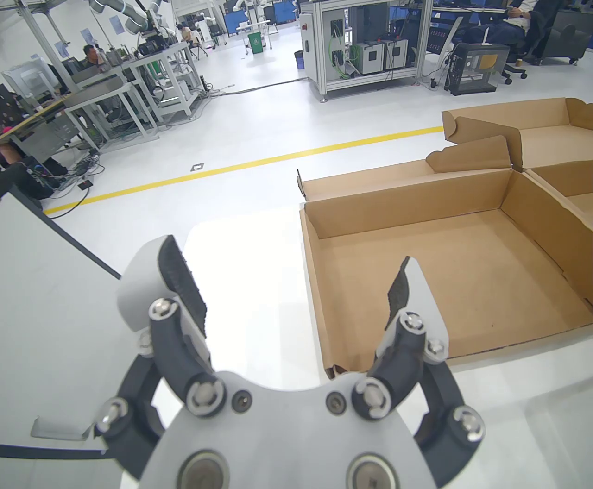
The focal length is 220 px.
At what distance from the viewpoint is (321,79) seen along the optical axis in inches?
99.45

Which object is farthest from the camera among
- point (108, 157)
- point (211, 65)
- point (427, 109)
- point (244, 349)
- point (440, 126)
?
point (211, 65)

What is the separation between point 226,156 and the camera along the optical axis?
88.44 inches

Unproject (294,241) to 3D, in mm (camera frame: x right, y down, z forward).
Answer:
(9, -11, 387)

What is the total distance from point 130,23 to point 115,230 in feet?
8.13

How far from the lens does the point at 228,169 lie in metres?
2.07

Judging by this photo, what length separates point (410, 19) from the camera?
92.08 inches

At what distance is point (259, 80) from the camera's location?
375.6cm

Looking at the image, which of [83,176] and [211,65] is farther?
[211,65]

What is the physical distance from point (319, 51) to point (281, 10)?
14.687ft

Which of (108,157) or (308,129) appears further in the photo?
(108,157)

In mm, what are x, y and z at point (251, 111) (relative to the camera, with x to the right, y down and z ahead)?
(-506, -1816, 2912)

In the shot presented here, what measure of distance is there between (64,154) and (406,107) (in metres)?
5.02

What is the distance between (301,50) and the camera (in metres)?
3.74

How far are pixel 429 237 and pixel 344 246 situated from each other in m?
0.13

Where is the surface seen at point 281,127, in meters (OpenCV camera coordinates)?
(-0.087, -1.351, 2.456)

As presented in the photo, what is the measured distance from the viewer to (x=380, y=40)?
240.9 cm

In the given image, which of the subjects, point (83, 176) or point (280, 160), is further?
point (83, 176)

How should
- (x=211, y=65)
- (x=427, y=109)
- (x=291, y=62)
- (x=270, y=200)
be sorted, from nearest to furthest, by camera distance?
(x=270, y=200)
(x=427, y=109)
(x=291, y=62)
(x=211, y=65)

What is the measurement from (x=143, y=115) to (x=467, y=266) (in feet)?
13.45

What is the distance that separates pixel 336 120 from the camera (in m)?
2.31

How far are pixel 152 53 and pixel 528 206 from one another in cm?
390.1

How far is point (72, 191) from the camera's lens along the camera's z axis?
2.46m
